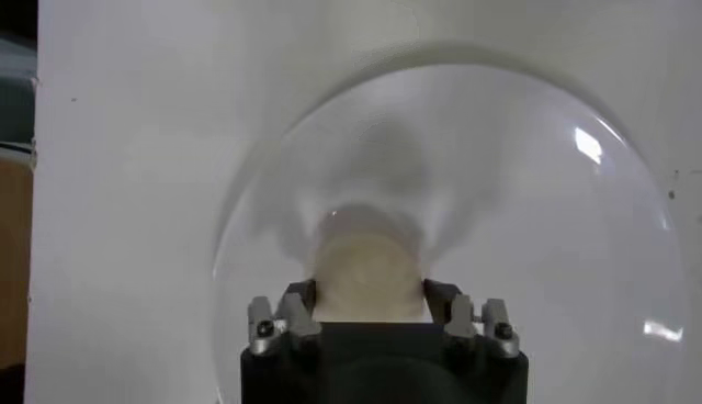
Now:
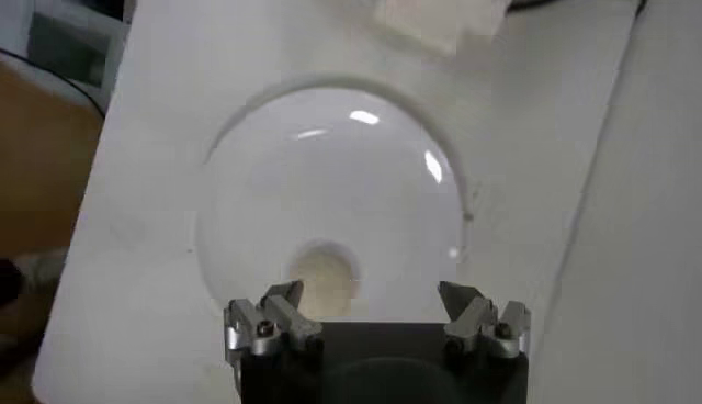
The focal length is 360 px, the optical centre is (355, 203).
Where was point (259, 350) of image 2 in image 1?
on the gripper
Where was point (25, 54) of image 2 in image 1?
out of view
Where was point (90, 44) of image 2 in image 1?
hidden
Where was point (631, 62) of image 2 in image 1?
out of view
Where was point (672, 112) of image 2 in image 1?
out of view
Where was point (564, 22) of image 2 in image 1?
out of view
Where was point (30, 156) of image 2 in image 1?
[24, 243]
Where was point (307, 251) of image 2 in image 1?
hidden
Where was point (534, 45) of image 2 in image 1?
out of view
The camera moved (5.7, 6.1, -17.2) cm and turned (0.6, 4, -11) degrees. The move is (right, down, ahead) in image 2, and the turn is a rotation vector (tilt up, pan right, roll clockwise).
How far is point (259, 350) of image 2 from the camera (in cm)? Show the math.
Same point in image 1: it moves with the camera, so can't triangulate
Estimated depth: about 13.8 cm
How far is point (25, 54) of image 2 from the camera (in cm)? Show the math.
Same point in image 1: out of view, so can't triangulate
Estimated depth: about 79.2 cm
